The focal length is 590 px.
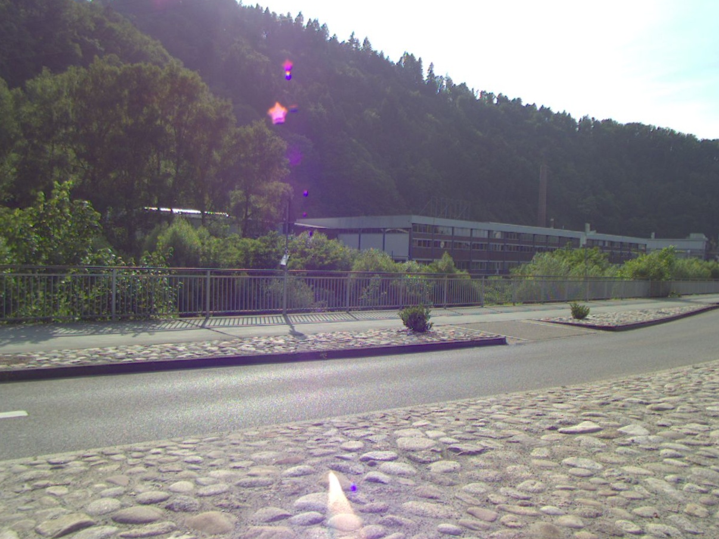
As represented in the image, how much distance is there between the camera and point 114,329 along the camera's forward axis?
11.0 metres

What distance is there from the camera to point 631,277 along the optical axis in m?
35.5

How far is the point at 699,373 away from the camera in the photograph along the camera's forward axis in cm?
773

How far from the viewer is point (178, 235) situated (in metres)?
47.0

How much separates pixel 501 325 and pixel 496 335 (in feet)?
6.66

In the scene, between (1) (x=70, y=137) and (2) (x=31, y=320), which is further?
(1) (x=70, y=137)

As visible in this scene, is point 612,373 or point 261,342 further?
point 261,342

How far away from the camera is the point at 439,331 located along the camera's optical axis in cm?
1267

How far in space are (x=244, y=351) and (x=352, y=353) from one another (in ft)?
6.18

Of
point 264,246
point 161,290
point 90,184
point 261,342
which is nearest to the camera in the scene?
point 261,342

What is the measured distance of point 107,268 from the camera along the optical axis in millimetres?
12890

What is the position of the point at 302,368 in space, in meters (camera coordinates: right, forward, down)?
(-0.84, 8.60, 1.40)

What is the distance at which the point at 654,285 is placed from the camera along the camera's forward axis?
129 feet

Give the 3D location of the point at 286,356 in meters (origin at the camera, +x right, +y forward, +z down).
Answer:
(-1.22, 9.64, 1.38)

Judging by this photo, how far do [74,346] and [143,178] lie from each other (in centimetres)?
6987

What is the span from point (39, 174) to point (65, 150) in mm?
4311

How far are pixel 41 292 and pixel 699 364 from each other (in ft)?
39.8

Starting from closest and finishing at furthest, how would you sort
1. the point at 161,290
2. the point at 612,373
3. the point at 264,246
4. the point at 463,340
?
1. the point at 612,373
2. the point at 463,340
3. the point at 161,290
4. the point at 264,246

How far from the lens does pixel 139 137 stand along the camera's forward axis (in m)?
71.6

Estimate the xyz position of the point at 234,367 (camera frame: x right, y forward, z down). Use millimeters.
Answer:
(-1870, 8598, 1393)

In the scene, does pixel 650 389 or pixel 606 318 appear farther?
pixel 606 318

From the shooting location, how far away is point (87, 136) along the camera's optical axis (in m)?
67.4

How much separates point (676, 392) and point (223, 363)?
232 inches
